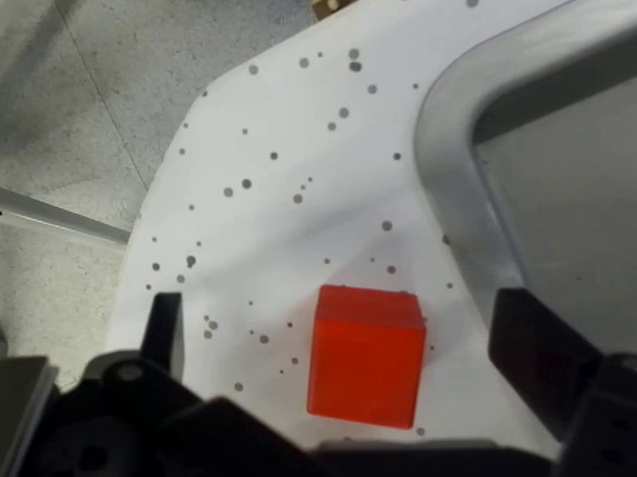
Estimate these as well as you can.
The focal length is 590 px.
Camera-to-unmoved red toy at <365, 370> range? Roughly is fine. Say it as you would aloud. One hundred fifty-three millimetres
Camera-to-pixel <9, 117> range? Roughly is fine. Say it as you would aloud. Seven hundred forty millimetres
Camera-to-pixel <445, 337> range? Roughly is fine. Say it as you would aloud. One hundred eighty millimetres
Camera-to-pixel <501, 443> range? Roughly is fine. Say it as you would aloud. One hundred eighty-eight millimetres
Camera-to-pixel <308, 202> range? Roughly is fine. Say it as you would aloud. One hundred seventy-five millimetres
Camera-to-pixel <563, 153> range? Roughly is fine. Say it as you would aloud. Two hundred thirty-five millimetres
Give the depth of pixel <288, 92> relative to the camera. Roughly is fine. Say it as you would aloud. One hundred sixty-nine millimetres
